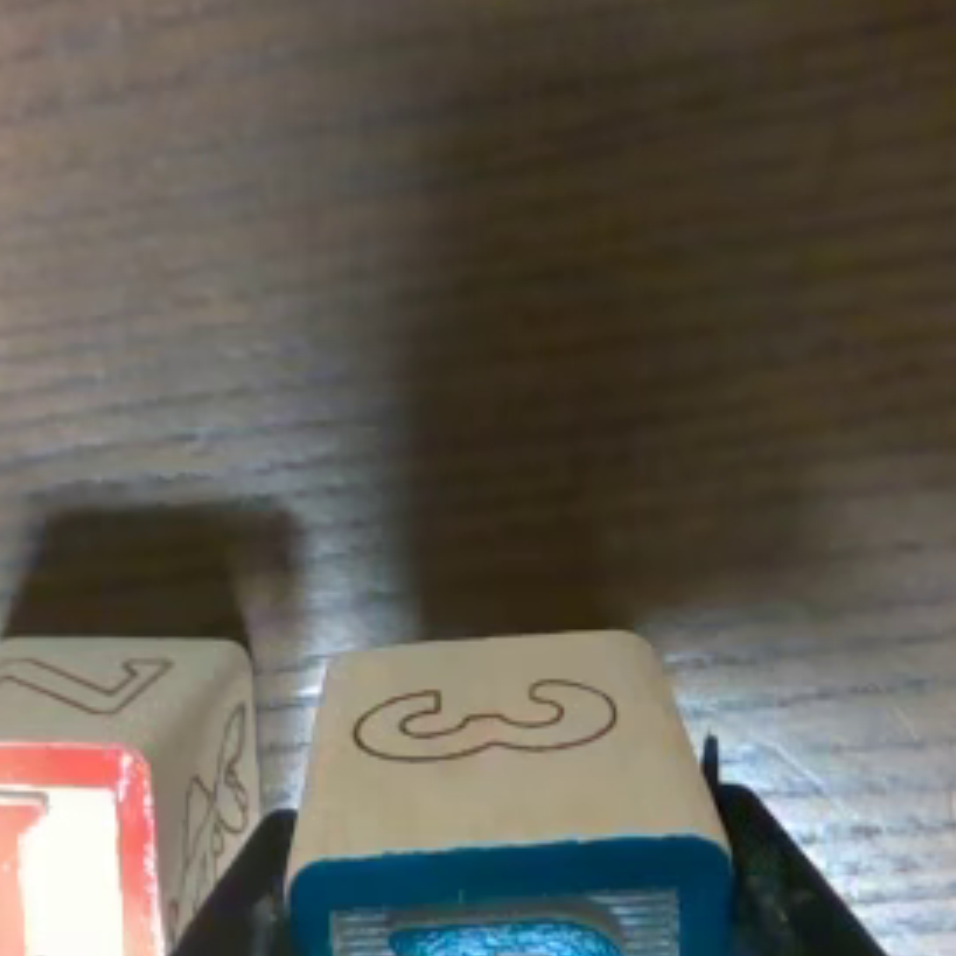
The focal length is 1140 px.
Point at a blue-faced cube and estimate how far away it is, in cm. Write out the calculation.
Position in the image: (513, 870)
Endpoints: (288, 880), (730, 880)
Size in the image = 730 - 288 = 442 px
Real size ≈ 2.8 cm
Distance = focal length · real size / size in the image = 1140 · 2.8 / 442 = 7.2 cm
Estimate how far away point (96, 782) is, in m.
0.097
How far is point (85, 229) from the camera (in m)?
0.120
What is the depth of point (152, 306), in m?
0.121
